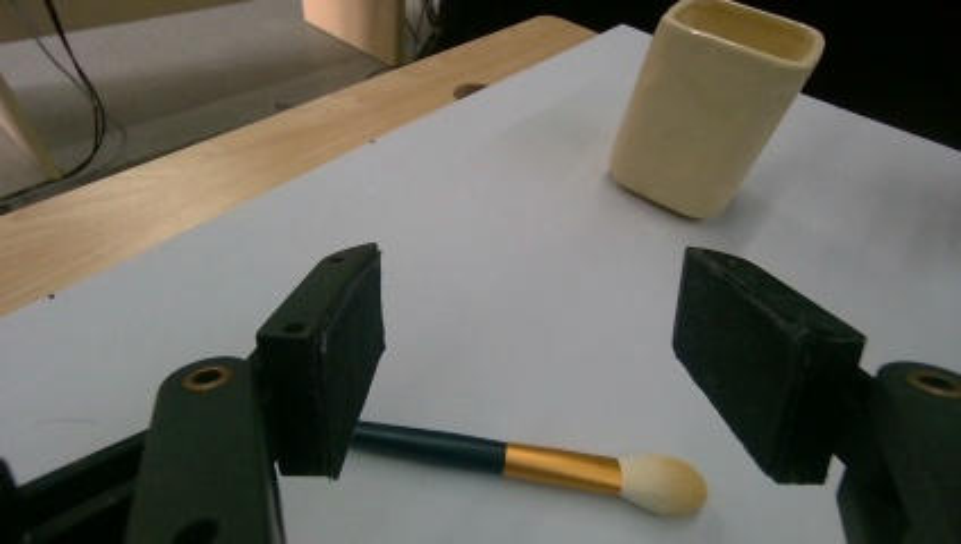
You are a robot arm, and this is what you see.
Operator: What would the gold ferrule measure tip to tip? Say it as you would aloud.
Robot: Forty-four millimetres
